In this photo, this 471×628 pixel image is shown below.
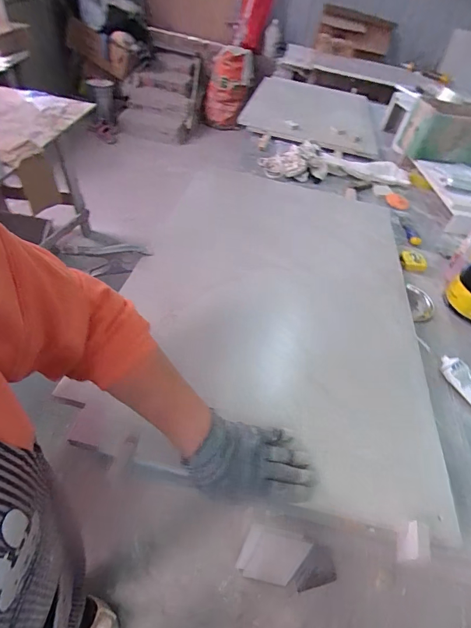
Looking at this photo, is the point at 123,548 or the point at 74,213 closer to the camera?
the point at 123,548

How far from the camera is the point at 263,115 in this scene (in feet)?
4.614

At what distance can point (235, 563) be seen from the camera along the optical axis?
1.102 m

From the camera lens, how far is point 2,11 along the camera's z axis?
73.23 inches

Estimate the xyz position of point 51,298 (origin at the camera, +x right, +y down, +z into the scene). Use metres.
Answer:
(-0.165, -0.014, 0.309)

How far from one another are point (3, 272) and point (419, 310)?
2.604 ft

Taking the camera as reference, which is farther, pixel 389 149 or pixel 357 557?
pixel 389 149

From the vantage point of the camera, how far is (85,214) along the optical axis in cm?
200.3

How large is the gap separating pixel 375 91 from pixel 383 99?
7.7 cm

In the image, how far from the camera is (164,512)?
1.151m

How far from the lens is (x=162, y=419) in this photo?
409 millimetres

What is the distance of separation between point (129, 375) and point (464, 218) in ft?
3.420

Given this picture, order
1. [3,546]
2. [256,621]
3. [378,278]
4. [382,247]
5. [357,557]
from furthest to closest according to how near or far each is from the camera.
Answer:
1. [357,557]
2. [256,621]
3. [382,247]
4. [378,278]
5. [3,546]

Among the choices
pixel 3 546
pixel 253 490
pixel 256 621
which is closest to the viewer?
pixel 3 546

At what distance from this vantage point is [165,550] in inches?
43.69

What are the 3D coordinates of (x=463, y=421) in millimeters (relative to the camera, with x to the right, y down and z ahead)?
(394, 186, 598)

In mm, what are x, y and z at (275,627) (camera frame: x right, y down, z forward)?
(118, 925, 1021)

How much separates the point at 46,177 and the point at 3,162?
149mm

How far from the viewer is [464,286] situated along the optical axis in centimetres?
76.6

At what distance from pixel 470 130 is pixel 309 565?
1526 millimetres

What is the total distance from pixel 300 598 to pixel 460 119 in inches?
62.96

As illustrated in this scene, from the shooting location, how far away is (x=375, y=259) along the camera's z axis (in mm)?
802
